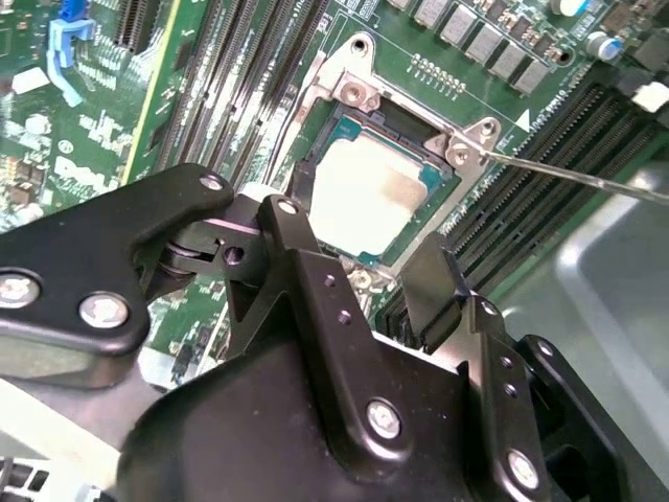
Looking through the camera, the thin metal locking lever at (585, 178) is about 4.4 in away.
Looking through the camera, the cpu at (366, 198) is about 6.4 in away.
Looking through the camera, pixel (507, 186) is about 6.4 in away.
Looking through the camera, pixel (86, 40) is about 5.3 in away.
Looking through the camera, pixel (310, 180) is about 5.3 in away.
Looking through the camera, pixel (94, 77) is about 5.7 in away.
